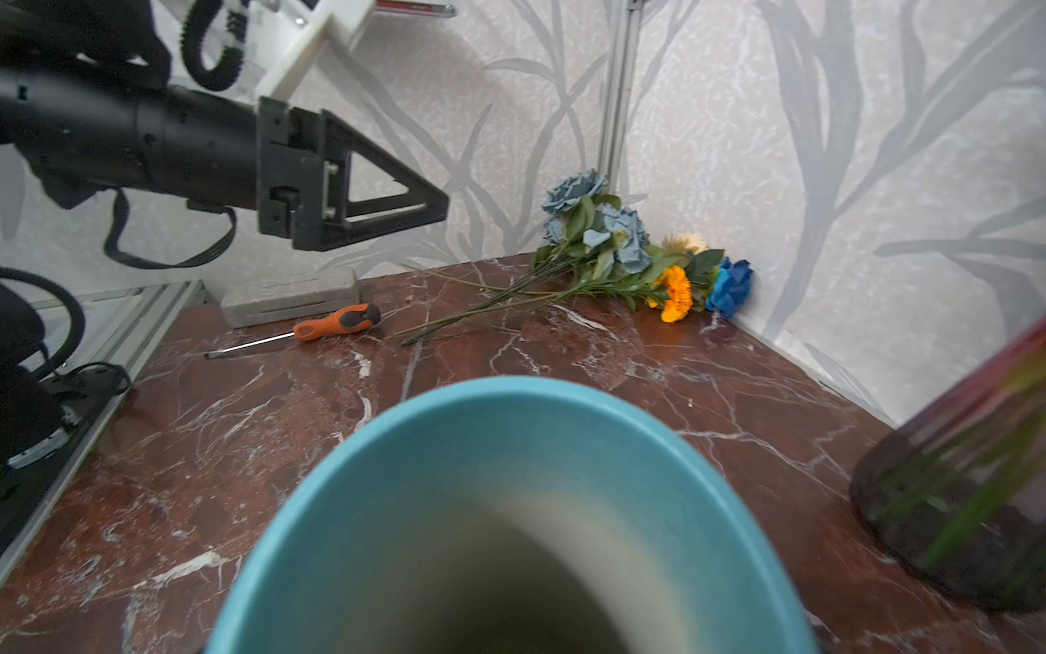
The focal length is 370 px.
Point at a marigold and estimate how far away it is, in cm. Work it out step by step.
Location: (673, 280)
Endpoints: (668, 268), (679, 319)
Apparent size = √((679 - 668)² + (319 - 268)²) = 52 px
Physical size ≈ 6.6 cm
Distance from the camera = focal length · physical size / apparent size = 370 · 6.6 / 52 = 47.0 cm
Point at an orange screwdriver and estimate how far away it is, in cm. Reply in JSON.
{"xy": [354, 319], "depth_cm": 46.0}
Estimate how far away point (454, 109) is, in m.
0.600
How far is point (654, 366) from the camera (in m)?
0.424
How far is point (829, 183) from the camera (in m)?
0.404
